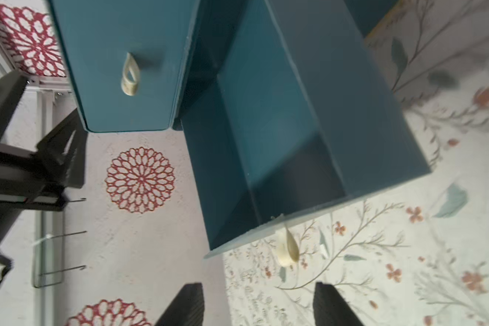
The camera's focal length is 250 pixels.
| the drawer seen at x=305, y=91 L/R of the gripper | right |
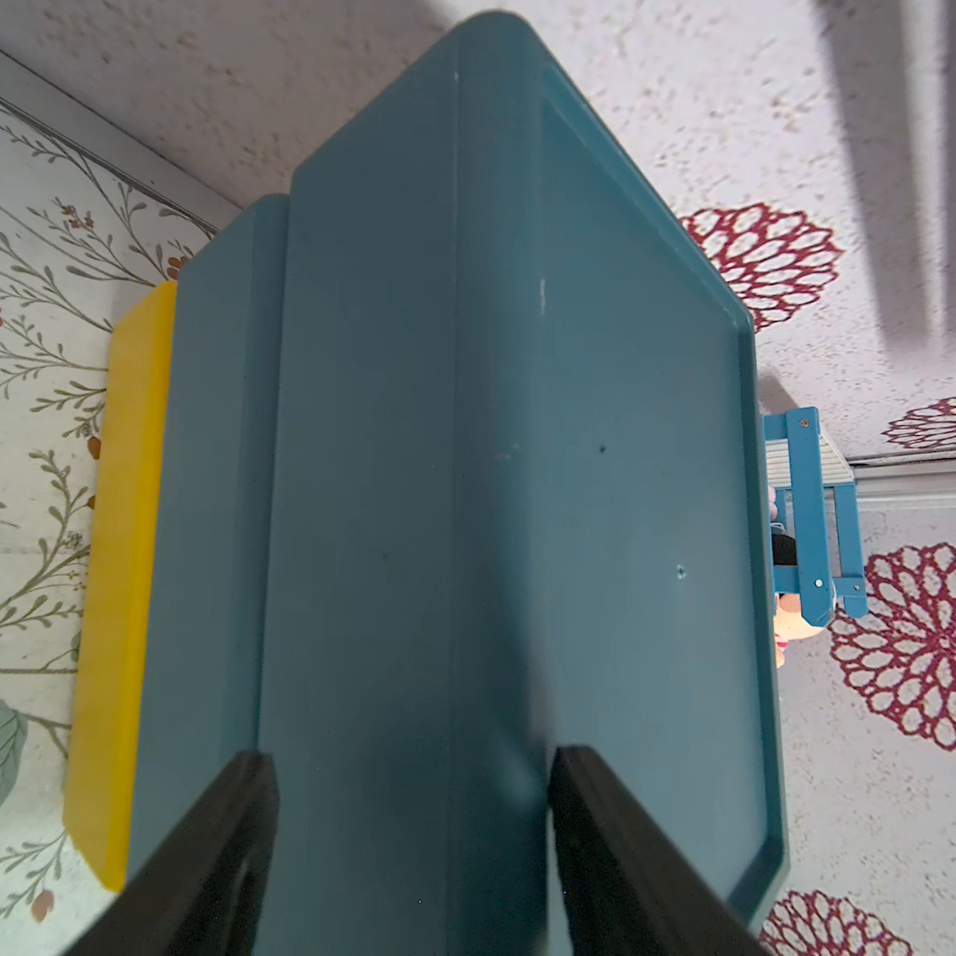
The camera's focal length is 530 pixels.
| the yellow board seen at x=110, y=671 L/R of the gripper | left |
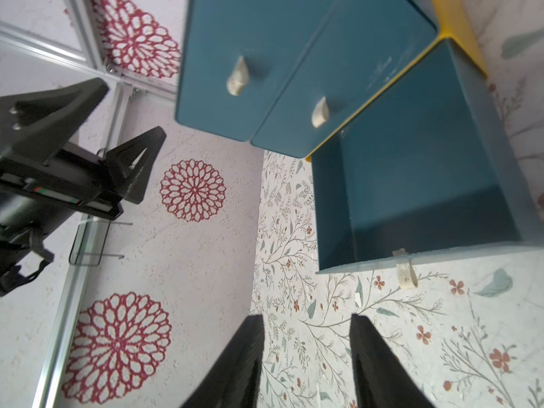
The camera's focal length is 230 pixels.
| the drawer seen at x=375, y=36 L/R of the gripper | right |
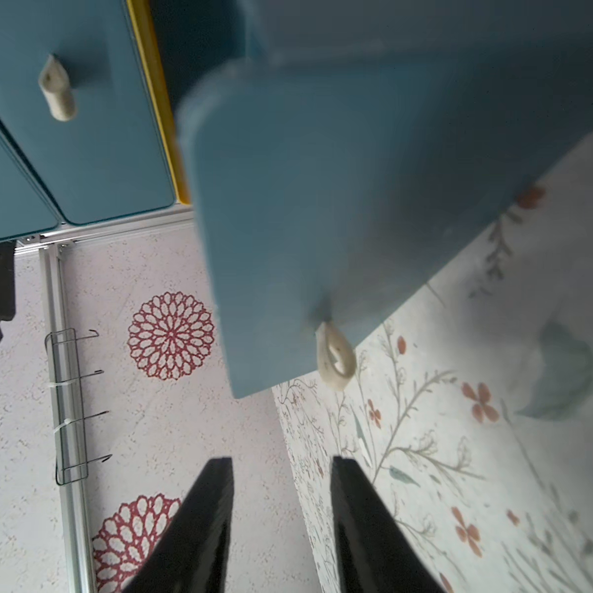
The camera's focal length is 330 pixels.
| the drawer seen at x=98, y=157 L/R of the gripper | left |
